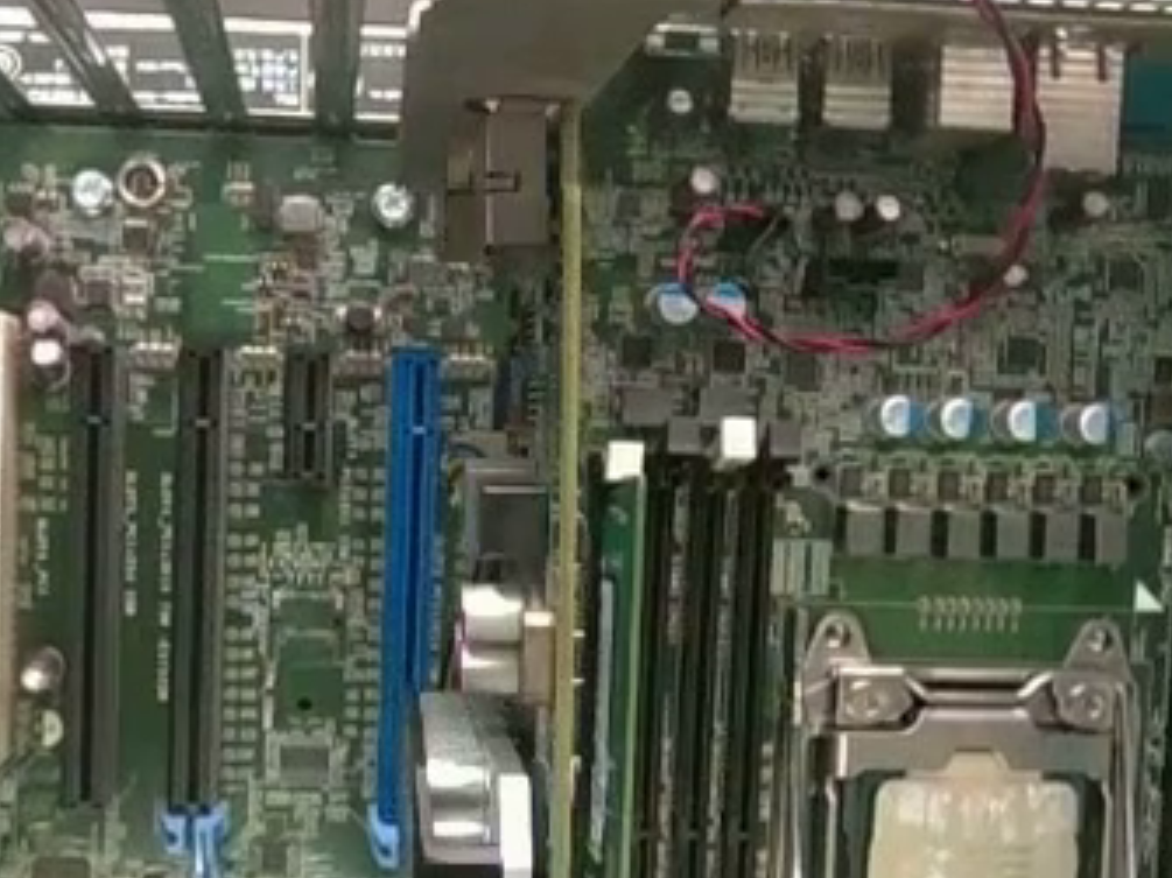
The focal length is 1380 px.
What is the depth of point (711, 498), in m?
0.27
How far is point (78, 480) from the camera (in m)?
0.27
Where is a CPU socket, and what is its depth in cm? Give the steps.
Location: (953, 872)
Opposite edges: (774, 850), (1134, 859)
Size in pixels = √((1134 - 774)² + (859 - 850)²) = 360 px
Actual size ≈ 7.6 cm
Depth = focal length × actual size / size in pixels = 1380 × 7.6 / 360 = 29.1 cm
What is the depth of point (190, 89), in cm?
24.0
